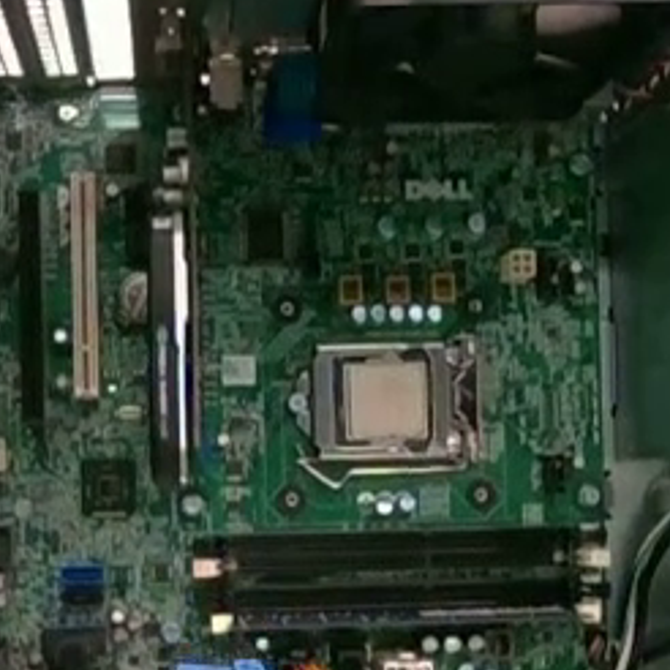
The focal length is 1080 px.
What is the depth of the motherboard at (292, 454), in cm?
42.2
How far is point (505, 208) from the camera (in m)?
0.426
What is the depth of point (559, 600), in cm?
41.8
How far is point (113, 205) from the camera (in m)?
0.421
